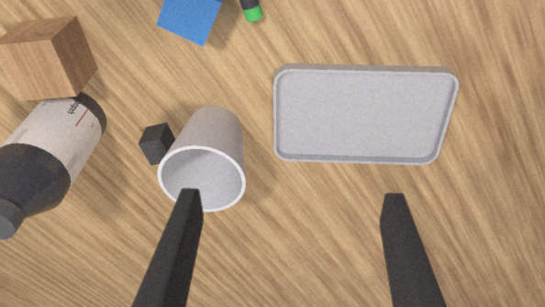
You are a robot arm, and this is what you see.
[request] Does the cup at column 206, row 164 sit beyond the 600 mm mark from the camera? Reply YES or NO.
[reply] NO
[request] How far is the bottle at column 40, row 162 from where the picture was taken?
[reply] About 33.5 cm from the camera.
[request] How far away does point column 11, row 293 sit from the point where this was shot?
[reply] The depth is 62.8 cm.
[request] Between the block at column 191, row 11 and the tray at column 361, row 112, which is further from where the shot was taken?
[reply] the tray
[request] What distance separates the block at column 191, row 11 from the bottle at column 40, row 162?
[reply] Approximately 16.3 cm.
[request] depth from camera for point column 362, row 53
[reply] The depth is 37.0 cm.
